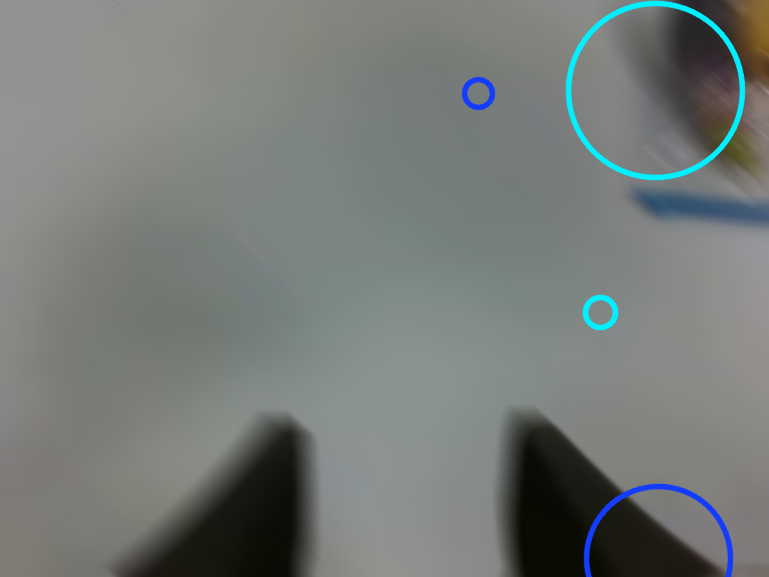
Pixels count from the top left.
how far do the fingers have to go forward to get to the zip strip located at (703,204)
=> around 305 mm
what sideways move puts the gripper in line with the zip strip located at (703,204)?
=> right 222 mm
